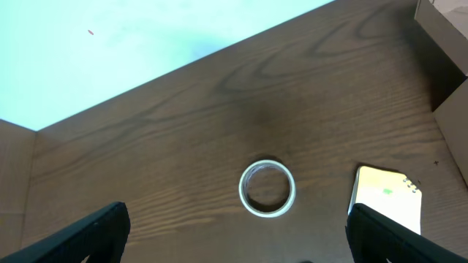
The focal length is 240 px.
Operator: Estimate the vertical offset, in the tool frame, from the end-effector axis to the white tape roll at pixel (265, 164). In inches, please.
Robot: 6.0 inches down
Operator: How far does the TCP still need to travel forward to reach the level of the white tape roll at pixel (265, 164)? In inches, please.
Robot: 10.4 inches
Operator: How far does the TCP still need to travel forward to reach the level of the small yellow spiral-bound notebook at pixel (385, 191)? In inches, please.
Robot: 7.6 inches
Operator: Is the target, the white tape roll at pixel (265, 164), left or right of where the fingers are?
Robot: right
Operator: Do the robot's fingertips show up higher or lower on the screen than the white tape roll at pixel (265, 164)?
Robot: lower
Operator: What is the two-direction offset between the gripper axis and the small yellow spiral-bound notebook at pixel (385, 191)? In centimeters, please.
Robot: 21.3 centimeters to the right, 15.1 centimeters down
